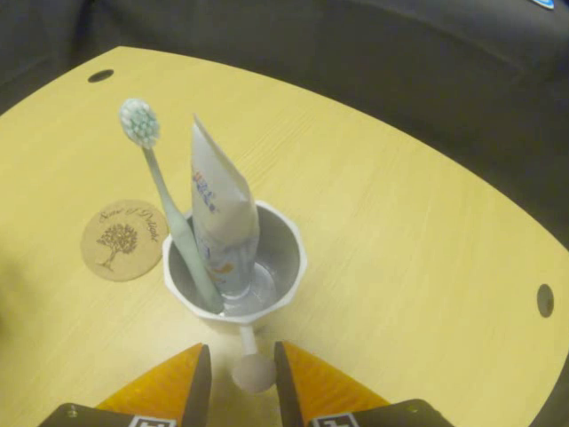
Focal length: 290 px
Which is at less depth: the spot at <470, 154> or the spot at <25, 291>?
the spot at <25, 291>
Is the spot at <110, 74> out past 200 mm from the camera?
yep
distance from camera to the spot at <61, 317>?
about 167 mm
Relative to the camera, is the spot at <173, 131> nearer than the spot at <460, 384>?
nope
Report the depth value at the spot at <146, 216>.
about 233 mm
